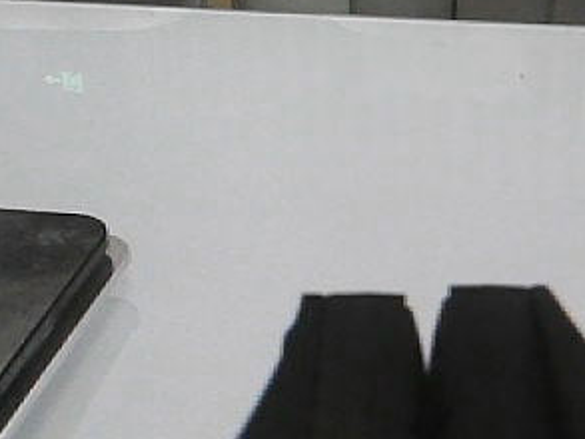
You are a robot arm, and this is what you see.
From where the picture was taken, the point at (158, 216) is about 568 millimetres away.
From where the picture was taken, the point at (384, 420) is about 100 millimetres away.
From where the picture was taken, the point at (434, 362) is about 114 millimetres away.
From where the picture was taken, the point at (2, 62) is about 793 millimetres away.
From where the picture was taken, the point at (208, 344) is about 461 millimetres away.
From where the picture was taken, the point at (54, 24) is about 877 millimetres away.
